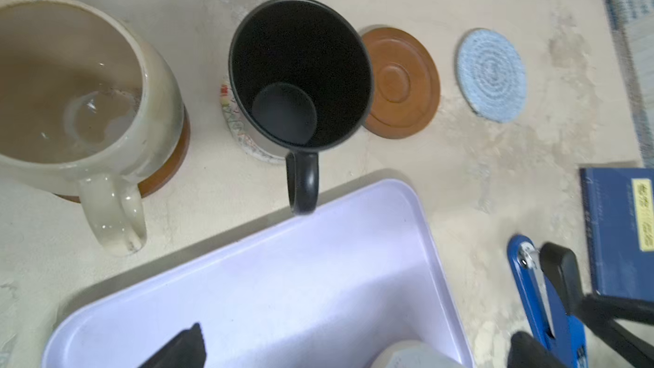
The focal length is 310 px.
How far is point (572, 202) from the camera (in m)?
0.405
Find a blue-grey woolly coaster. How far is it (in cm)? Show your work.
Location: (488, 62)
Edges: (491, 30), (491, 119)
Size in pixels = 119 - 30 = 89 px
Real size ≈ 10.7 cm
Distance = focal length · real size / size in pixels = 310 · 10.7 / 89 = 37.3 cm
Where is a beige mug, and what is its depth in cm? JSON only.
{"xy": [90, 93], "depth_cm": 22.4}
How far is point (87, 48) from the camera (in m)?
0.182
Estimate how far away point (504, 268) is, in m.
0.354
